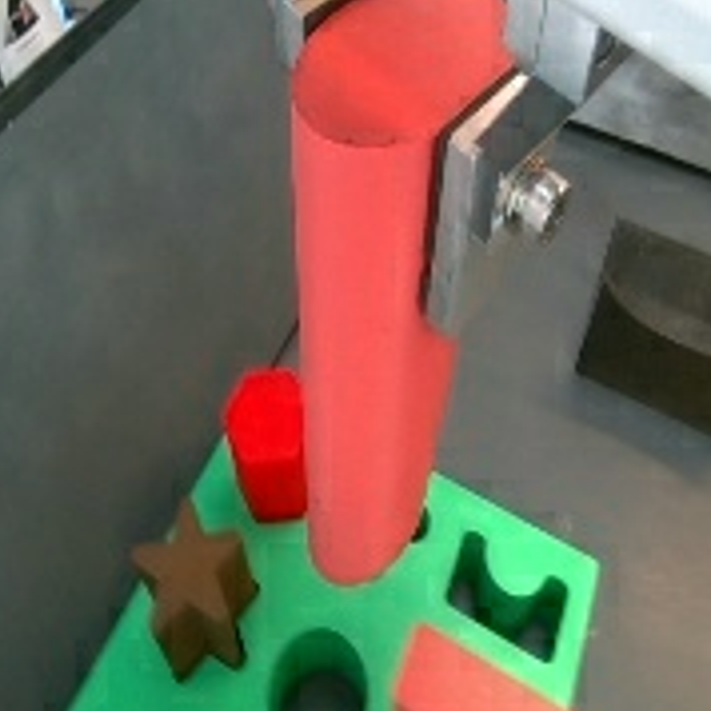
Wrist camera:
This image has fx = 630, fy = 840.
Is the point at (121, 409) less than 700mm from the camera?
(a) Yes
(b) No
a
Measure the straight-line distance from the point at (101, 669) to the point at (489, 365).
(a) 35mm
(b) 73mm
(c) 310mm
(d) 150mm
c
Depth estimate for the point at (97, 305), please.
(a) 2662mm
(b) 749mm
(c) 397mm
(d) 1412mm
c
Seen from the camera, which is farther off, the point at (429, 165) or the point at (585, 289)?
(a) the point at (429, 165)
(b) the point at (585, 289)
b
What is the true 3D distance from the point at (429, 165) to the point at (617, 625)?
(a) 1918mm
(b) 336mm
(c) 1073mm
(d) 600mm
b
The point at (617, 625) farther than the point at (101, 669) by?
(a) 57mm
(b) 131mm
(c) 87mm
a
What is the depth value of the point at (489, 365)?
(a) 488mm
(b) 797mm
a
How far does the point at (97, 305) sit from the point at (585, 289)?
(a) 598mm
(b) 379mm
b
